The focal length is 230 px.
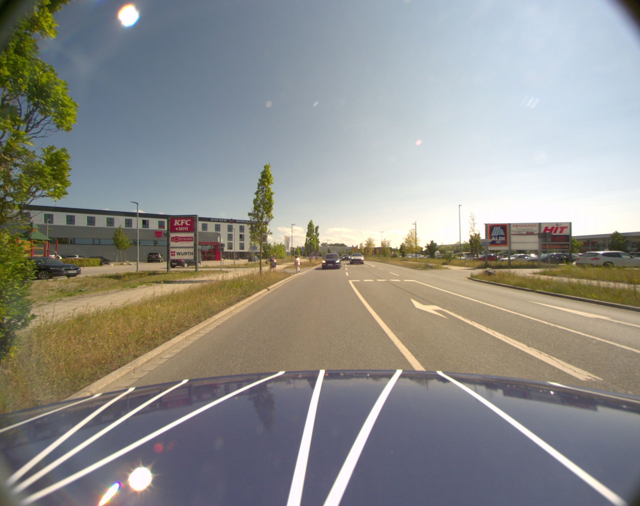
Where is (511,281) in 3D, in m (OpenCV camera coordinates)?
(10.11, 1.50, 11.87)

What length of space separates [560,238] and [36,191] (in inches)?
1353

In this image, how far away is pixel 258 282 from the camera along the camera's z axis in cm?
1117

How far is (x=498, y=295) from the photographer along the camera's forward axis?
30.2ft

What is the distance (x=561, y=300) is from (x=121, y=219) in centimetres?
9184

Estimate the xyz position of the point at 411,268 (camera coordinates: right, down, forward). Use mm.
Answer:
(10285, 1703, 25533)

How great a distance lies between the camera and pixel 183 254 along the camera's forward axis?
1736 centimetres

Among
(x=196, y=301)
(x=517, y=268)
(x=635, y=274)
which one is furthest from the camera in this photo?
(x=517, y=268)

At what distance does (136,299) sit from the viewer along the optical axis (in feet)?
27.5

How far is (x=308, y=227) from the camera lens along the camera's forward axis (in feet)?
115

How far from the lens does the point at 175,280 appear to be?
13.5m

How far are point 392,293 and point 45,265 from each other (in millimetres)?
21317

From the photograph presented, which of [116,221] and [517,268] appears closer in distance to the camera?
[517,268]

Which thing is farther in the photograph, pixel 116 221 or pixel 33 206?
pixel 116 221

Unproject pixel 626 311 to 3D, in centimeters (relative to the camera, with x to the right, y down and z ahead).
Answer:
(863, 164, 629)

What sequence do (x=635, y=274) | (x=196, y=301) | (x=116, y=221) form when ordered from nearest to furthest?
1. (x=196, y=301)
2. (x=635, y=274)
3. (x=116, y=221)

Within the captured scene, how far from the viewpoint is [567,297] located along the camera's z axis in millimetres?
8082

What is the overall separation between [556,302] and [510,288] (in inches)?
108

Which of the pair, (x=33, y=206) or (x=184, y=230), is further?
(x=184, y=230)

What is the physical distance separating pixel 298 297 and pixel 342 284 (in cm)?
377

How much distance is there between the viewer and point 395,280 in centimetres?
1394

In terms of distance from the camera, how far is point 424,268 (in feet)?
75.6

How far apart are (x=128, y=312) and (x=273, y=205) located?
9202mm
